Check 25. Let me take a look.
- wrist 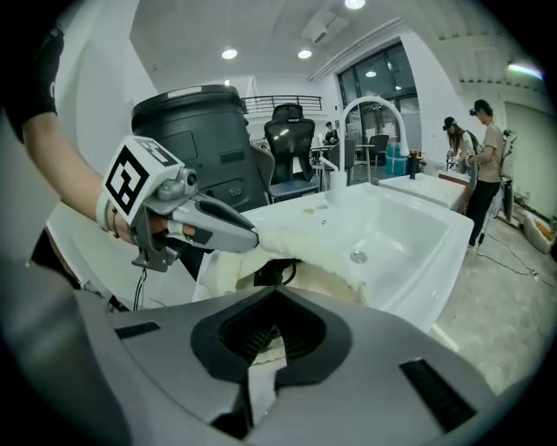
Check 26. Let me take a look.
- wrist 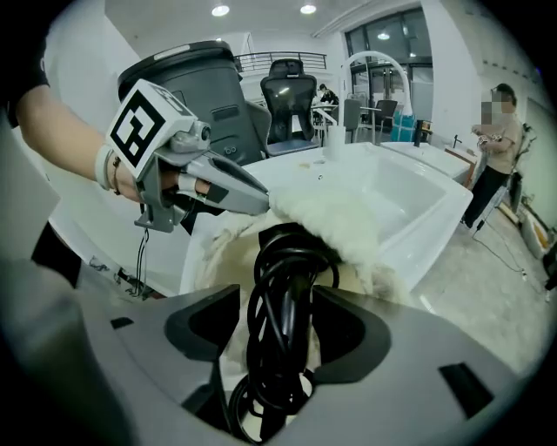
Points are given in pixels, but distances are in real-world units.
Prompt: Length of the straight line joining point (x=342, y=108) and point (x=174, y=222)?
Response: 19.8 inches

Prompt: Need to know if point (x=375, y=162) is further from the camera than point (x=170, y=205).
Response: yep

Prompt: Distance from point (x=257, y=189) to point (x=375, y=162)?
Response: 20.5 inches

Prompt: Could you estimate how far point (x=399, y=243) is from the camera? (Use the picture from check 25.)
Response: 14.9 inches

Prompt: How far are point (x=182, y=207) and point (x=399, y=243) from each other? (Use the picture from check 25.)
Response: 24.0 inches

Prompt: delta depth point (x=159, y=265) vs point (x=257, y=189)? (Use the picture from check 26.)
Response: 9.7 inches

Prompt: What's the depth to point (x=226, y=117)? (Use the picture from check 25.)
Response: 18.3 inches

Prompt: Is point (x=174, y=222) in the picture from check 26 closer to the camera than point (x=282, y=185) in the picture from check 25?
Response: yep

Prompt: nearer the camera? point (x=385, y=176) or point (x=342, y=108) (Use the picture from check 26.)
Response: point (x=342, y=108)

